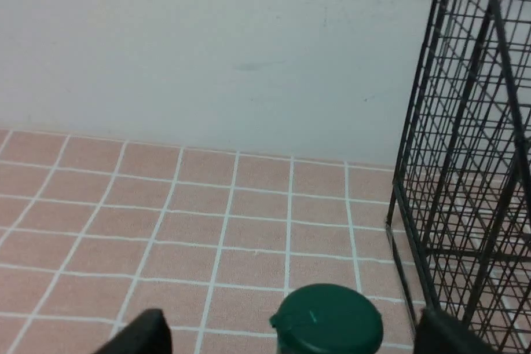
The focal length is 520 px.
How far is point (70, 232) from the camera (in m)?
0.357
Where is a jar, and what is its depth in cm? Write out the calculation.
Pixel: (326, 320)
Edges: (277, 350), (376, 351)
Apparent size = sqrt((376 - 277)^2 + (351 - 350)^2) = 99 px
Actual size ≈ 3.3 cm
Depth = focal length * actual size / apparent size = 520 * 3.3 / 99 = 17.3 cm
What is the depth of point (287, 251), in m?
0.371
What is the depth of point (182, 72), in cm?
43.3
